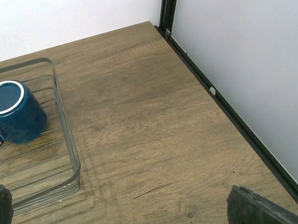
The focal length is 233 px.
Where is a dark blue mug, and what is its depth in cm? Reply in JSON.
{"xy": [12, 114], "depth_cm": 37.0}
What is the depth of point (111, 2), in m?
0.588
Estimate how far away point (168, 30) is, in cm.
69.0
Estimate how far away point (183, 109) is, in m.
0.477
